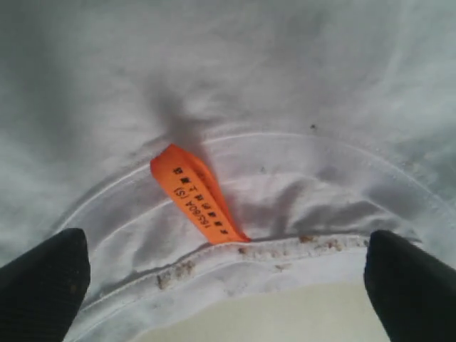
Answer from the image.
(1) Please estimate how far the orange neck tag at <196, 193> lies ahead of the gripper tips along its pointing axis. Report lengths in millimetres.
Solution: Roughly 13 millimetres
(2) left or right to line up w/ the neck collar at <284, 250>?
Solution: Right
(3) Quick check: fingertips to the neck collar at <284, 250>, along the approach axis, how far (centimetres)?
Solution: Roughly 1.8 centimetres
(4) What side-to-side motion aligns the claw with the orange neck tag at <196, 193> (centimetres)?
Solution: 1.0 centimetres to the left
